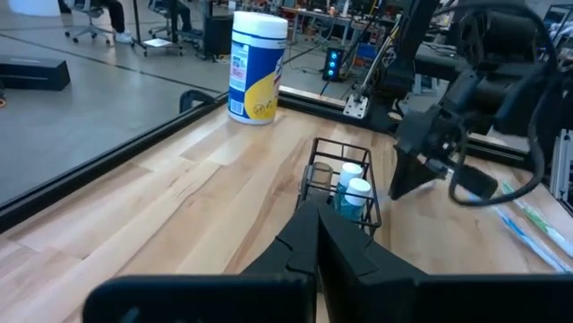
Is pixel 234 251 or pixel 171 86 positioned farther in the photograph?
pixel 171 86

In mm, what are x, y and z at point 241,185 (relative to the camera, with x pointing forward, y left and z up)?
(448, 74, -32)

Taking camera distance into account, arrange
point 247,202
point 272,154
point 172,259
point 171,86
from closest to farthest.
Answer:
point 172,259
point 247,202
point 272,154
point 171,86

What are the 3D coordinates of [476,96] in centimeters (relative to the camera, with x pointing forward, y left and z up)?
(34.4, -22.4, 8.1)

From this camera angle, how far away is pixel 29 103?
240.5 cm

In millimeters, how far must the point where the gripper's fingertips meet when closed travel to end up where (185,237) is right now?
278

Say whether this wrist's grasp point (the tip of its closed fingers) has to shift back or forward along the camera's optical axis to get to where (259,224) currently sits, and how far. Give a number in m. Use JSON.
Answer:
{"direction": "forward", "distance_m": 0.271}

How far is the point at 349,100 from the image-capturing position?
760mm

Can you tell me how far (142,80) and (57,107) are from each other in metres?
0.992

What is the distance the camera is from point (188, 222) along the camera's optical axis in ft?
1.200

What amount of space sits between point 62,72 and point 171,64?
136.7 centimetres

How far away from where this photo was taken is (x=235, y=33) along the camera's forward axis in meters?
0.561

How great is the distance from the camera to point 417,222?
0.429m

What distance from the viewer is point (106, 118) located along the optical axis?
2384mm

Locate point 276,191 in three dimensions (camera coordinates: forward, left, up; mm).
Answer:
(447, 20, -42)

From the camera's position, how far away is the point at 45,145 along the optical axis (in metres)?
1.947

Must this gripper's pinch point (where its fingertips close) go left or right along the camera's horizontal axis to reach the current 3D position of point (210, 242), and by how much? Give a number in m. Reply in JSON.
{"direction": "left", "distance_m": 0.103}

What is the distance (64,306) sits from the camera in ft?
0.843

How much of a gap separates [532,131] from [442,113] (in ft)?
0.310

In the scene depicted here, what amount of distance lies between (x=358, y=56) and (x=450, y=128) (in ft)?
13.439

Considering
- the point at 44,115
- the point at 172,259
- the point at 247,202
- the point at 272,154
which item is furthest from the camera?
the point at 44,115

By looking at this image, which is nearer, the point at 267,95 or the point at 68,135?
the point at 267,95

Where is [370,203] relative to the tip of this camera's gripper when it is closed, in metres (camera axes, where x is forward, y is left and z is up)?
(0.202, -0.077, -0.023)

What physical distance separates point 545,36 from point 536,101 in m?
0.099

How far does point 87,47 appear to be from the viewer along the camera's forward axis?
12.788ft

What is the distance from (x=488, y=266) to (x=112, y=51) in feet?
15.657
